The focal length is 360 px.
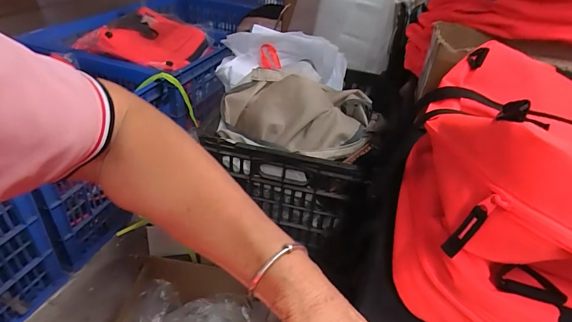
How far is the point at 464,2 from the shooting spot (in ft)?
2.177

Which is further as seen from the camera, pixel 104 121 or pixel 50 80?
pixel 104 121

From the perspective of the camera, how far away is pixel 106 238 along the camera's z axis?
127.5cm

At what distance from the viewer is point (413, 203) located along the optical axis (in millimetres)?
397

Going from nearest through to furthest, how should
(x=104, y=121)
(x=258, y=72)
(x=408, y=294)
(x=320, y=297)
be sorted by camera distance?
1. (x=320, y=297)
2. (x=104, y=121)
3. (x=408, y=294)
4. (x=258, y=72)

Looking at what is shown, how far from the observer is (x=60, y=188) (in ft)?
3.338

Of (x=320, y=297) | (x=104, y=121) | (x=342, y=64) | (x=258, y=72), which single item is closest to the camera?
(x=320, y=297)

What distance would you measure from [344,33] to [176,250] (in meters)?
0.768

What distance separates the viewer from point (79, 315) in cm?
104.9

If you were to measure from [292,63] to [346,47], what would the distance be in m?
0.274

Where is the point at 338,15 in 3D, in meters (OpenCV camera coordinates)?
(0.149, -0.414, 1.013)

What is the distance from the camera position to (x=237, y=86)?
29.39 inches

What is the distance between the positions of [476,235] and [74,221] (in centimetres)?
121.1

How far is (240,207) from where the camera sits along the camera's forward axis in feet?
0.828

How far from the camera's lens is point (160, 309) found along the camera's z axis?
868mm

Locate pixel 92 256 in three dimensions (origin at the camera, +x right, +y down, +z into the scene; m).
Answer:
(-0.689, 0.342, 1.269)

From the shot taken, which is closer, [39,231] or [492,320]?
[492,320]

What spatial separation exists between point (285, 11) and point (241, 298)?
0.744 m

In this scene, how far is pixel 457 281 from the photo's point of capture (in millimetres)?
282

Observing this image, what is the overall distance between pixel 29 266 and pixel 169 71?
0.804m

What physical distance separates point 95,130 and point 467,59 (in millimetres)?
437

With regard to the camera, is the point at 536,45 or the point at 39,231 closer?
the point at 536,45

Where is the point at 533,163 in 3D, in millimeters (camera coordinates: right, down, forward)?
(167, 2, 240)
